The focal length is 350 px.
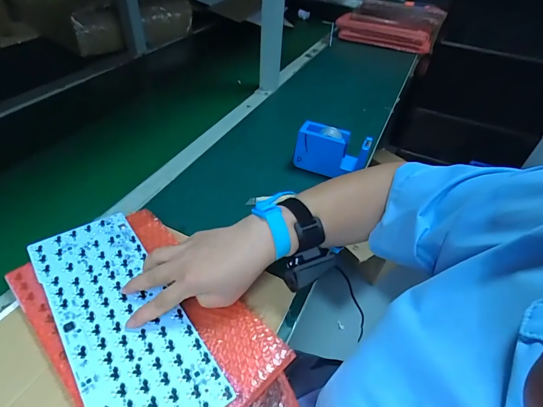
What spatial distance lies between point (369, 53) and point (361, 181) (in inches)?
38.71

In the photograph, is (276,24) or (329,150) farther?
(276,24)

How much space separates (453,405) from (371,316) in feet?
3.90

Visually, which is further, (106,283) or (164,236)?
(164,236)

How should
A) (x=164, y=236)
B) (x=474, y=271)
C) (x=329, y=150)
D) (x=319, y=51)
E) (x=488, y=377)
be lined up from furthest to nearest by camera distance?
1. (x=319, y=51)
2. (x=329, y=150)
3. (x=164, y=236)
4. (x=474, y=271)
5. (x=488, y=377)

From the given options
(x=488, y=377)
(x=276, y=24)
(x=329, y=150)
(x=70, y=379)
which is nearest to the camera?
(x=488, y=377)

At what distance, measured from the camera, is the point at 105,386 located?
33.7 centimetres

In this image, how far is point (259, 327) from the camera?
0.40 metres

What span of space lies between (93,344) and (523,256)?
0.40 meters

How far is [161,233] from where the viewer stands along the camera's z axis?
49.3cm

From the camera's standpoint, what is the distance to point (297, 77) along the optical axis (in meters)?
1.04

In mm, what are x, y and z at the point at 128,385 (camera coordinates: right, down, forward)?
(-141, 179, 340)

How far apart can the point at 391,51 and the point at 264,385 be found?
1255mm

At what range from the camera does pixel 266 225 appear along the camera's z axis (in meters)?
0.39

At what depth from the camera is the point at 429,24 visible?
1228mm

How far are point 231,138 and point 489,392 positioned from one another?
0.63 m

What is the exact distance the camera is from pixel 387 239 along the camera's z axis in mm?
389

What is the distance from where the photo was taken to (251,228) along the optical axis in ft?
1.28

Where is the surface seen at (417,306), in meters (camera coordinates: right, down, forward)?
(0.120, 0.085, 0.285)

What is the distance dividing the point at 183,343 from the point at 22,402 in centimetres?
16.1

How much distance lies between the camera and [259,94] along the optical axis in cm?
89.3

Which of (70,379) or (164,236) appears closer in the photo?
(70,379)

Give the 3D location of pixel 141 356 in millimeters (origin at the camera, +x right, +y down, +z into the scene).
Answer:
(-136, 160, 361)
